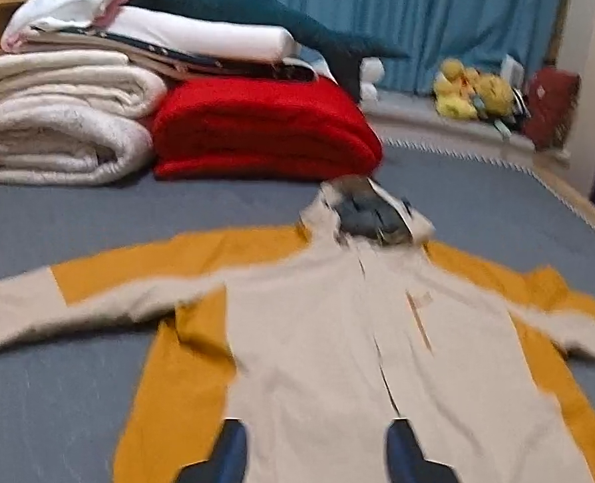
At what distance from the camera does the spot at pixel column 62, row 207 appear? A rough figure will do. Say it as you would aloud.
eighty-six centimetres
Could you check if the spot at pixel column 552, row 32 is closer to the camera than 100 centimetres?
no
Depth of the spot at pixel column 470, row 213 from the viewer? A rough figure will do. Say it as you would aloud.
one hundred two centimetres
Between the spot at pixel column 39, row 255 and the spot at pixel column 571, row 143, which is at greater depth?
the spot at pixel column 571, row 143
